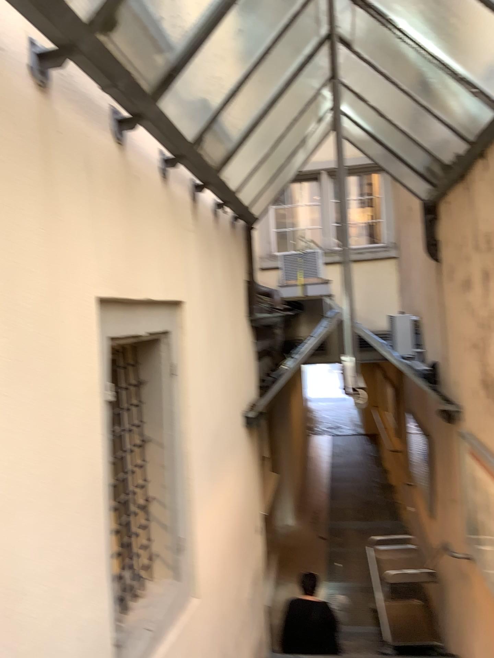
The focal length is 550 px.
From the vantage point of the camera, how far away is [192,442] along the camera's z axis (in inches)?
127

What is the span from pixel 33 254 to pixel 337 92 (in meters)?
2.83

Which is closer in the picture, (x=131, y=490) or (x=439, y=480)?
(x=131, y=490)

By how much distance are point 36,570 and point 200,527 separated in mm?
1855

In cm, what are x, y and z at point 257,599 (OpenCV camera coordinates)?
(8, 247, 498)

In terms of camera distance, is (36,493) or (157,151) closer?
(36,493)

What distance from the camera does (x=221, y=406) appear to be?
3963 millimetres

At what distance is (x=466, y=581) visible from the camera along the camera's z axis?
4113mm

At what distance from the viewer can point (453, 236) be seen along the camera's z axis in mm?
4195

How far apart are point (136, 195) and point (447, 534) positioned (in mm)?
3820

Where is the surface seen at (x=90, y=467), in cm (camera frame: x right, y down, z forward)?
(-54, 48, 189)

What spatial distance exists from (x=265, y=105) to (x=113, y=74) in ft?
4.97

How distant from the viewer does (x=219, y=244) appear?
4.10 metres

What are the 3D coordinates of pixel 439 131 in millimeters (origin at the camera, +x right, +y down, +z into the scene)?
(1156, -1181, 3303)

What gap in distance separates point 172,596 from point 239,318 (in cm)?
236

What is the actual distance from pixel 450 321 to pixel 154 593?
3.04 metres

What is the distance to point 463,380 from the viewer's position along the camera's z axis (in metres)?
4.14

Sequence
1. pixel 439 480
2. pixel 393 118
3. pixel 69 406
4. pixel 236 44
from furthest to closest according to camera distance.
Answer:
pixel 439 480 > pixel 393 118 > pixel 236 44 > pixel 69 406

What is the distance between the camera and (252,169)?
402cm

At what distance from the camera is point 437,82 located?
2.82m

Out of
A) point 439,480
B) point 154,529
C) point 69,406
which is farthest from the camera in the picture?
point 439,480

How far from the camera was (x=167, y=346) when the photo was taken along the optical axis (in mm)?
2992

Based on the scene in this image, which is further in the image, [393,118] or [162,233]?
[393,118]
